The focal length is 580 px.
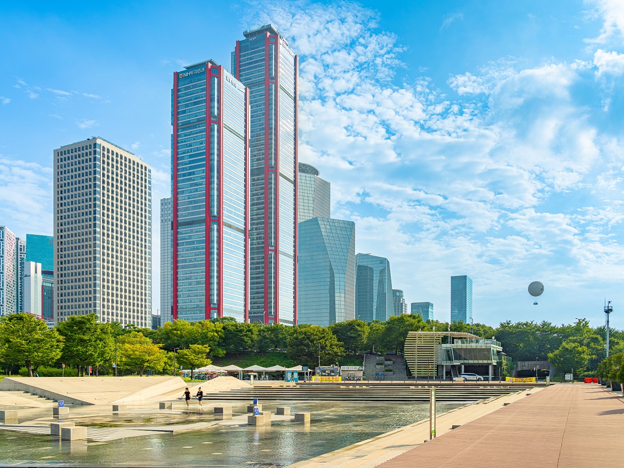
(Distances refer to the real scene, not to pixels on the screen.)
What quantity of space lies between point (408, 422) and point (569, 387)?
146 feet

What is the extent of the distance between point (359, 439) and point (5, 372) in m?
67.0

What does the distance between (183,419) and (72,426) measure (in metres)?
10.1

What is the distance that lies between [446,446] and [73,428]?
1807cm

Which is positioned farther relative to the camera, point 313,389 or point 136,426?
point 313,389

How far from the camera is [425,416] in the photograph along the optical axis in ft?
129

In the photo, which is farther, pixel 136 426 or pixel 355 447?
pixel 136 426

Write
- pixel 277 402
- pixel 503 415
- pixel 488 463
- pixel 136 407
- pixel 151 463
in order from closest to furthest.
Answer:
1. pixel 488 463
2. pixel 151 463
3. pixel 503 415
4. pixel 136 407
5. pixel 277 402

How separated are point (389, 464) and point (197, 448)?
1172 cm

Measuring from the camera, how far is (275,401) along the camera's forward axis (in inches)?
2453

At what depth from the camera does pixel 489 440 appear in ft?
66.0

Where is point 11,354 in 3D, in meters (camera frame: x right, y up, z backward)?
(-33.91, -13.62, -65.30)

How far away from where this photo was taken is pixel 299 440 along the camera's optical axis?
27.0 metres

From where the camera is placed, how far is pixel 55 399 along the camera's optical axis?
5488cm

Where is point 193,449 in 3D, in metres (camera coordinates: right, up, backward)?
(-4.97, -9.05, -24.26)

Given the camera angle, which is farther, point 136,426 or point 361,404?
point 361,404

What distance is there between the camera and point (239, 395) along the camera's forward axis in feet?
222

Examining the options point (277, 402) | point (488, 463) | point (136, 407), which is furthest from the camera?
point (277, 402)

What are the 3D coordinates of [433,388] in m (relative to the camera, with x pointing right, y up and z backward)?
(4.52, -5.75, -21.49)

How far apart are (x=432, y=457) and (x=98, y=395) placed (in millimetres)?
47997

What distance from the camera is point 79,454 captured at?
23174 millimetres

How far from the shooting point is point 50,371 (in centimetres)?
7731

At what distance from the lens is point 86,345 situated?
2902 inches
